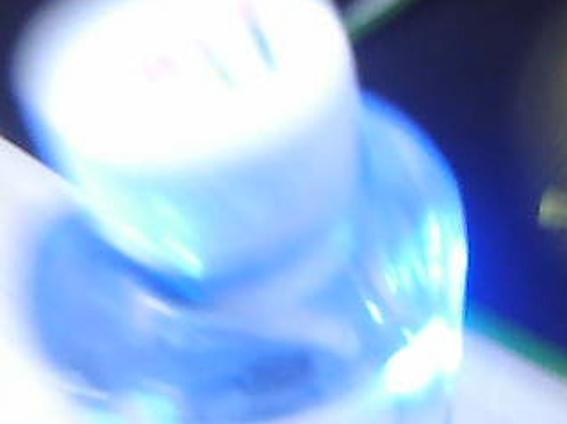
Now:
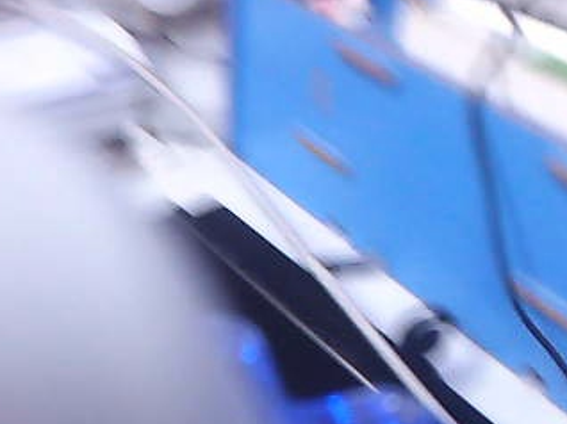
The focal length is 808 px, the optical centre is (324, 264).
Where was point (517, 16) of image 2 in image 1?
out of view
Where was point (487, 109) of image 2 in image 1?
out of view
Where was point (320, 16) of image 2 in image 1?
out of view
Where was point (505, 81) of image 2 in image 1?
out of view
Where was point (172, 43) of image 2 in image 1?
out of view
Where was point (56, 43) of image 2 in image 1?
out of view
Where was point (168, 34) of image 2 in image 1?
out of view
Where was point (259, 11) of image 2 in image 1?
out of view
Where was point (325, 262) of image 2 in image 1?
out of view
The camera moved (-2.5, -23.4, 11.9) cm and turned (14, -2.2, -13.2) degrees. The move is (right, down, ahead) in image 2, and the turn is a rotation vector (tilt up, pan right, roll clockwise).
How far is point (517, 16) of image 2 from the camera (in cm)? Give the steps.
In image 1: out of view, so can't triangulate
Estimated depth ≈ 37.3 cm
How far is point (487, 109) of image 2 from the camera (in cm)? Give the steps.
In image 1: out of view, so can't triangulate
Estimated depth ≈ 33.1 cm
